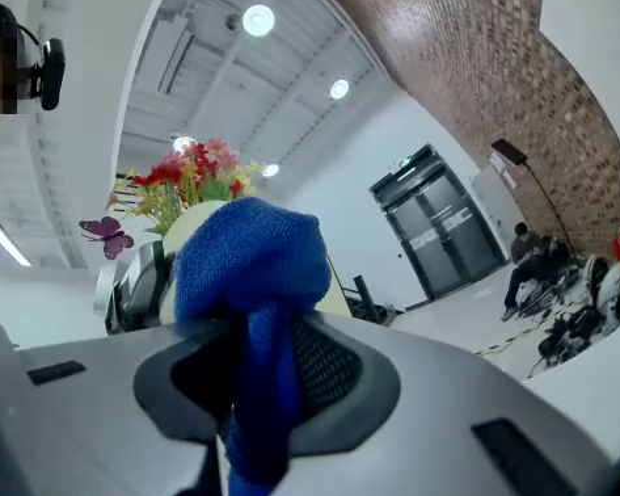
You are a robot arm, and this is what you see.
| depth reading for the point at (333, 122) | 5.36 m |
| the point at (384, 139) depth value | 4.68 m |
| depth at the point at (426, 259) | 4.52 m |
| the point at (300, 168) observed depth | 6.35 m |
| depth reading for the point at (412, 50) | 2.05 m |
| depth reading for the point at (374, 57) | 3.50 m |
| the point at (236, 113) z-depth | 4.13 m |
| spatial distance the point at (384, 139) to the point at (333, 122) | 1.73 m |
